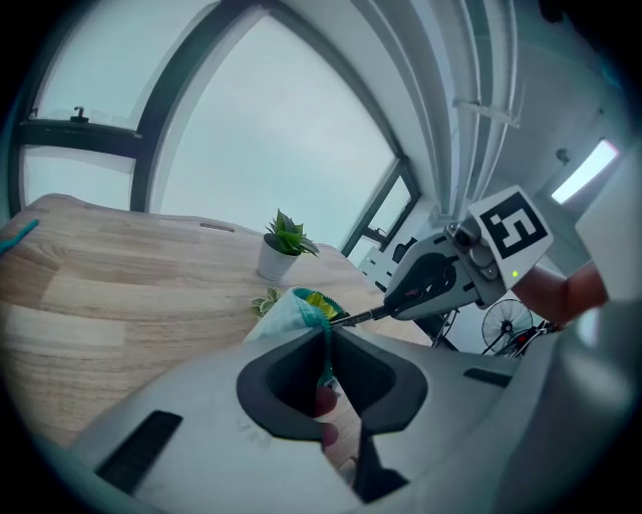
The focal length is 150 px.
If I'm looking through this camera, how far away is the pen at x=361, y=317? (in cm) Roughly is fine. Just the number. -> 16
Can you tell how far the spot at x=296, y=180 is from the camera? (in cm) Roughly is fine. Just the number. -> 92
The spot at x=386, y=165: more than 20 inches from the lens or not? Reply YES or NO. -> YES
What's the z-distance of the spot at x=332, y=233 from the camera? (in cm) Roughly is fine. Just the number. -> 147
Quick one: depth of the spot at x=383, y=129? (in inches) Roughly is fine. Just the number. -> 38
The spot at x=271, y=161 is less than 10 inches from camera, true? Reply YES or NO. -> NO
